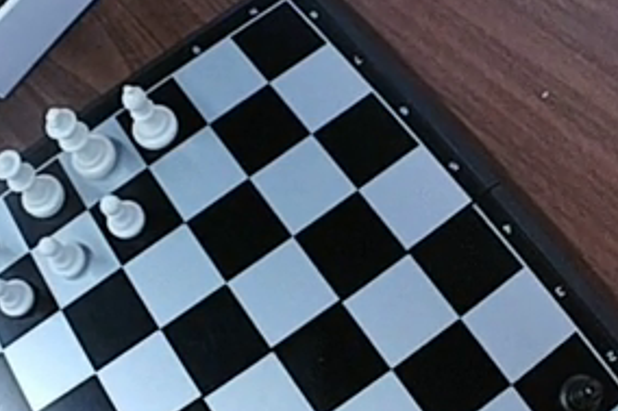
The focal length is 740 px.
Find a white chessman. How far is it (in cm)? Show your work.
Location: (90, 153)
Edges: (46, 122), (112, 168)
Span in pixels = sqrt((112 - 46)^2 + (168 - 122)^2) = 80 px
Real span: about 3.5 cm
Depth = focal length * real span / span in pixels = 740 * 3.5 / 80 = 32.4 cm
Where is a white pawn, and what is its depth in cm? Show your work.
Location: (153, 122)
Edges: (121, 103), (173, 140)
Span in pixels = sqrt((173 - 121)^2 + (140 - 103)^2) = 64 px
Real span: about 2.7 cm
Depth = focal length * real span / span in pixels = 740 * 2.7 / 64 = 31.2 cm
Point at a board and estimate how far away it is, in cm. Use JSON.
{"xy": [338, 305], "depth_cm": 27.1}
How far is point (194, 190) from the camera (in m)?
0.30
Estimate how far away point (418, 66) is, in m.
0.32
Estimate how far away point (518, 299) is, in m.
0.26
